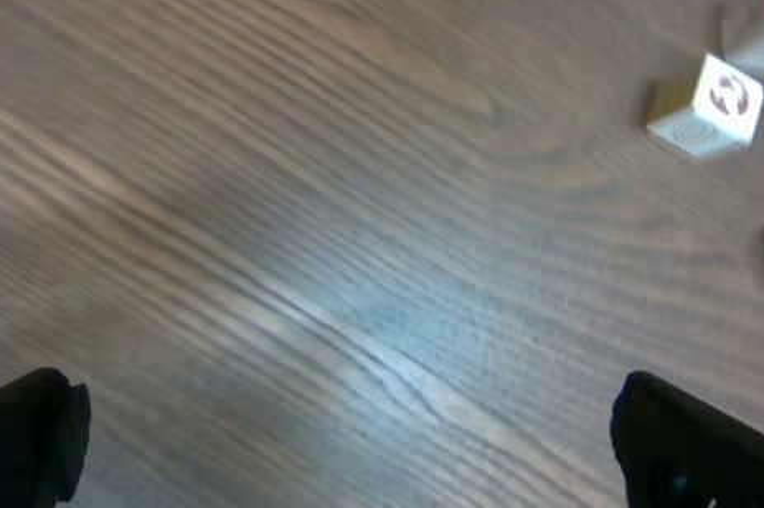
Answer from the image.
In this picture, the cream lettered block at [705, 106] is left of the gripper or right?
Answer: Right
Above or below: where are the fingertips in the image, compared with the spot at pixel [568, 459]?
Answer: Above
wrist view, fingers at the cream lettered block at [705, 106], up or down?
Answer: Up
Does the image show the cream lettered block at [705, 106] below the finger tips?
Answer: No
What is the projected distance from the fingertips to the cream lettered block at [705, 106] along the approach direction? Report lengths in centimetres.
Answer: 16.0 cm
